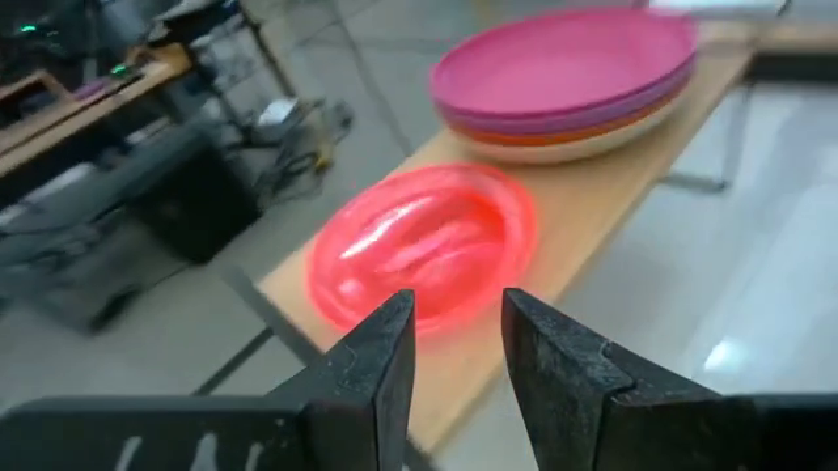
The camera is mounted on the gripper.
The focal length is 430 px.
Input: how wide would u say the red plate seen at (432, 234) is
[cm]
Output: About 15.1 cm
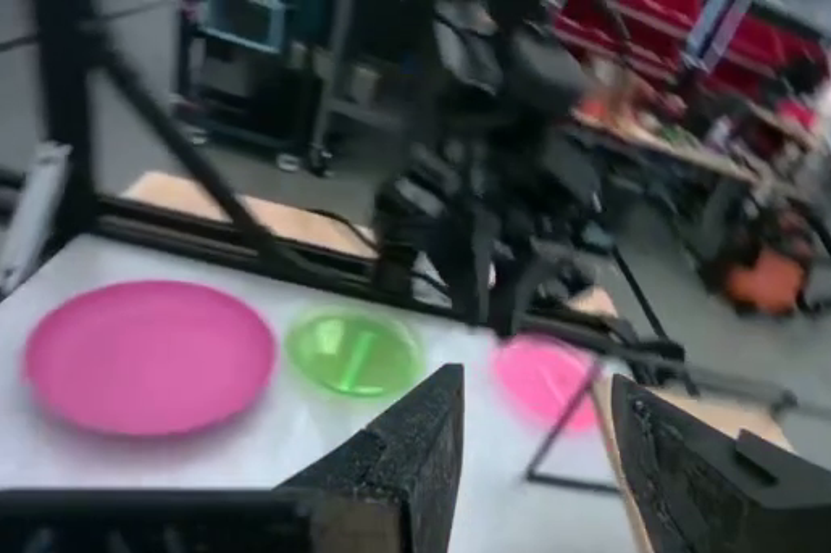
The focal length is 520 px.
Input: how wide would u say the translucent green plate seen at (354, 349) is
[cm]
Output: About 14.8 cm
